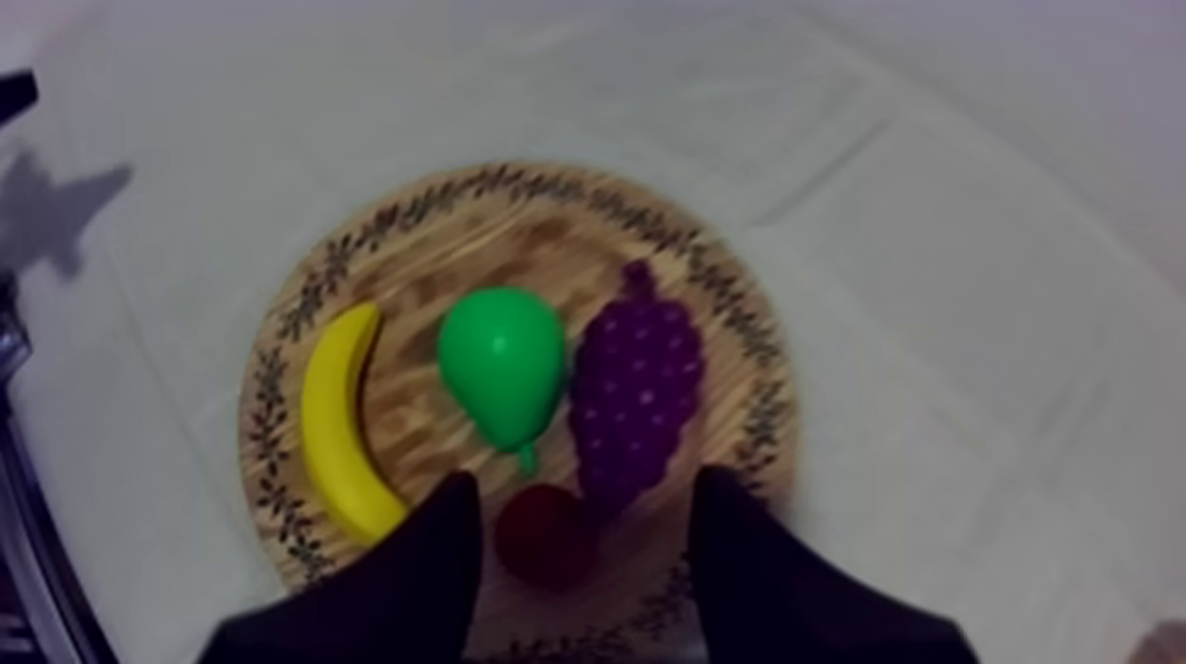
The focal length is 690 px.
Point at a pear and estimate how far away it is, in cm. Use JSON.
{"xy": [503, 362], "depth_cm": 31.5}
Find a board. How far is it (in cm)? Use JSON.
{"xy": [406, 239], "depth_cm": 39.5}
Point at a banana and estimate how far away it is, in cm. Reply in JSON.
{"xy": [339, 442], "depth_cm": 31.2}
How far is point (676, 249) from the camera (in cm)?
39.2
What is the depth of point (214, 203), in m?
0.415
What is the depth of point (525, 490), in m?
0.302
